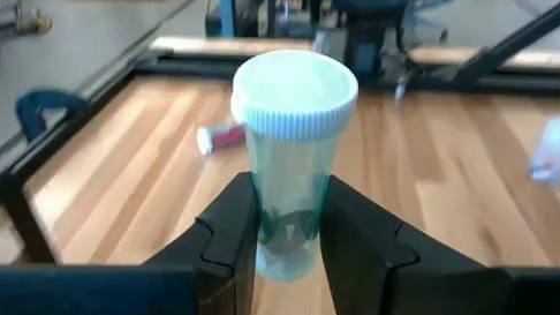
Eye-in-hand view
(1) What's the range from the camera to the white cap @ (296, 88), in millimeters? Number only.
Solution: 75
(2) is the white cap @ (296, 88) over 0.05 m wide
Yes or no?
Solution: no
